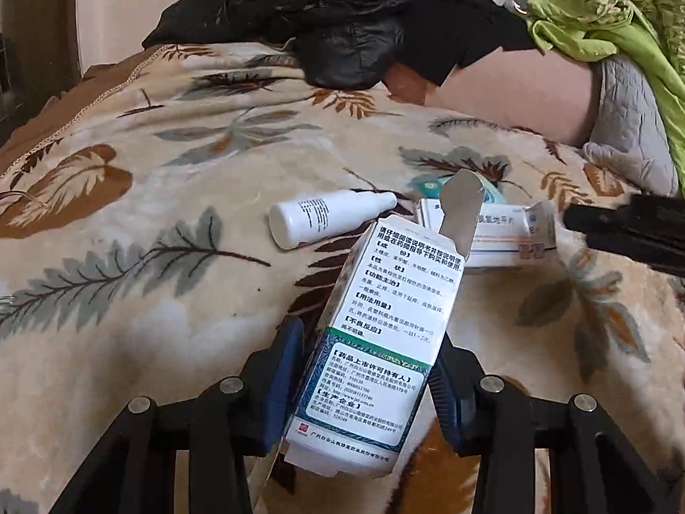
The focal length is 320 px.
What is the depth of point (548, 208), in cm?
22.4
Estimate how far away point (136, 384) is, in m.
0.115
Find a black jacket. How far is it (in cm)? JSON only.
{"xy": [333, 17], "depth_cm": 40.8}
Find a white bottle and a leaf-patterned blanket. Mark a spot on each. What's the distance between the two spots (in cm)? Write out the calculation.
White bottle: at (327, 218), depth ≈ 20.0 cm
Leaf-patterned blanket: at (128, 231), depth ≈ 18.3 cm
Offset across the image ≈ 14.2 cm
Depth offset = 20.0 − 18.3 = 1.7 cm
Distance = √(offset across the image² + depth offset²) = √(14.2² + 1.7²) = 14.3 cm
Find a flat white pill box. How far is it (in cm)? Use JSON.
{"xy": [505, 239], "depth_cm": 22.3}
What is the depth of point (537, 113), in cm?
54.7
